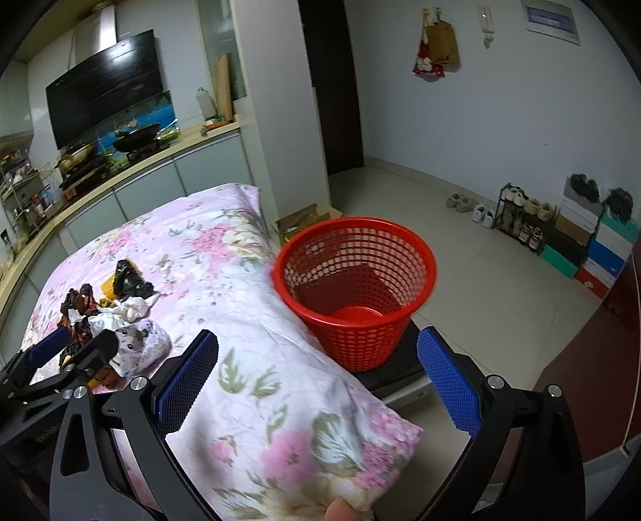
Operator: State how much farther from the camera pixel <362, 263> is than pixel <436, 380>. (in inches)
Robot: 13.3 in
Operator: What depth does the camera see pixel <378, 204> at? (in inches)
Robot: 69.6 in
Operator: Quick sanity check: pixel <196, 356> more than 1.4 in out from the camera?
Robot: Yes
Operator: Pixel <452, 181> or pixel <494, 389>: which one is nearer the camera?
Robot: Pixel <494, 389>
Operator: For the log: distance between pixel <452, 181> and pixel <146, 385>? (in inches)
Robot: 85.6 in
